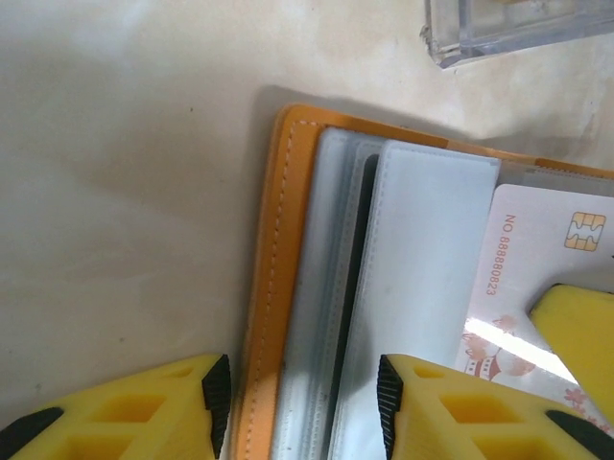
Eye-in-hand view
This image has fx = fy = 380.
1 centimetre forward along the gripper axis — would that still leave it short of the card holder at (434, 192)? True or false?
true

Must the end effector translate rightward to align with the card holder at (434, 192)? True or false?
true

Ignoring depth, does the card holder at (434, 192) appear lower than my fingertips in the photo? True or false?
false

